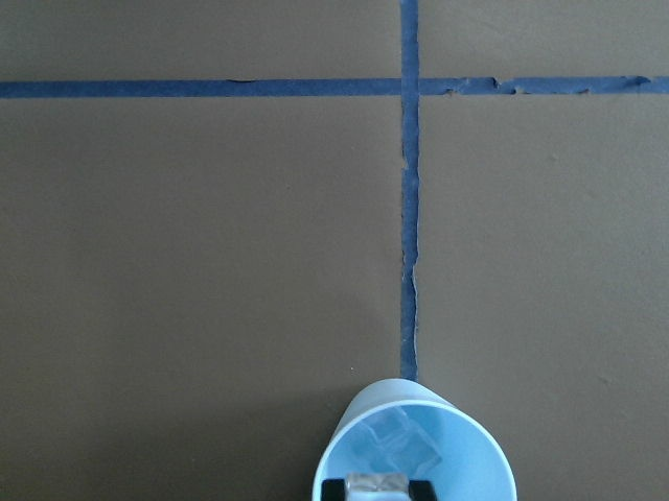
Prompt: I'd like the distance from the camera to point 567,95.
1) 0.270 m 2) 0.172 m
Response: 1

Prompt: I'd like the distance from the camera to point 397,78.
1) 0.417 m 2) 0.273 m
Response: 2

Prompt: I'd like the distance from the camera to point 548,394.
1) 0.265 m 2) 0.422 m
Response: 1

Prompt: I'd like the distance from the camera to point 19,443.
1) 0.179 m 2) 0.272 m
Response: 2

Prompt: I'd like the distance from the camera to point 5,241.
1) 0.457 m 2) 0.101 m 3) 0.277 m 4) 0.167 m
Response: 3

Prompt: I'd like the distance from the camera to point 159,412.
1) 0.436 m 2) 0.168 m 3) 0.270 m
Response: 3

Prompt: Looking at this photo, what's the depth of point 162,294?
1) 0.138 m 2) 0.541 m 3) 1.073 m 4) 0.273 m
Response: 4

